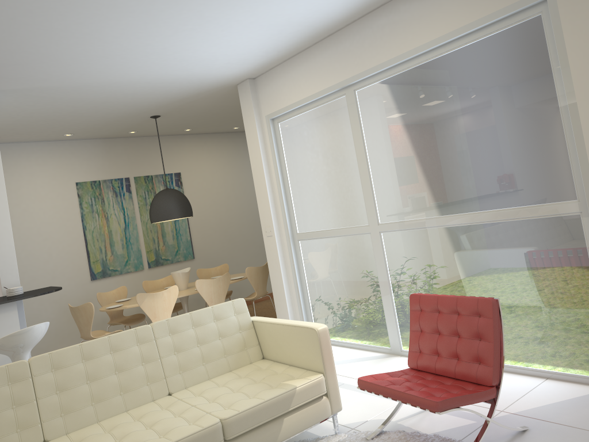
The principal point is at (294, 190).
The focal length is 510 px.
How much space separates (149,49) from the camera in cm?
461

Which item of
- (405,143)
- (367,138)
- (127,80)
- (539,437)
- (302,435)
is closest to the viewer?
(539,437)

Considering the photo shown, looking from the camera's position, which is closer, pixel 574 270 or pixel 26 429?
pixel 26 429

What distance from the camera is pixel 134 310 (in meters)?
8.01

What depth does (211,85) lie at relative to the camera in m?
6.14

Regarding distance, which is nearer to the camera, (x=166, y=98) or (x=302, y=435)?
(x=302, y=435)

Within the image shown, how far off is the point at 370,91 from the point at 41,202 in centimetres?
523

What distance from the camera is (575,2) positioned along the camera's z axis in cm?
327

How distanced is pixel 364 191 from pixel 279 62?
1811mm

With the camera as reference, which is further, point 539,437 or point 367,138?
point 367,138

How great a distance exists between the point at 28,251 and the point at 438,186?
19.2ft

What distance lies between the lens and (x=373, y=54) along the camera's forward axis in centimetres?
464

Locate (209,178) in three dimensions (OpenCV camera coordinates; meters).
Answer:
(-1.53, -0.22, 9.13)

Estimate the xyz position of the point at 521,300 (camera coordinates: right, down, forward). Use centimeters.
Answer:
(172, 83, 385)

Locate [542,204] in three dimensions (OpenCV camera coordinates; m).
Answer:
(1.78, 0.09, 3.65)

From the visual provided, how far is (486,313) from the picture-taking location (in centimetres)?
306

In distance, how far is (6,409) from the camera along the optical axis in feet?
9.66

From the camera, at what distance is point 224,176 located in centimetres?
931

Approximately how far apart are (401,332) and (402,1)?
300 centimetres

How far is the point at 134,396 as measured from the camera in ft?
10.9

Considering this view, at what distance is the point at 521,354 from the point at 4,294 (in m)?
4.59

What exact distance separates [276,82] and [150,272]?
4.12 m

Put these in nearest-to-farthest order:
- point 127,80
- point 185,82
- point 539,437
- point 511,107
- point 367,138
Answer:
point 539,437, point 511,107, point 367,138, point 127,80, point 185,82
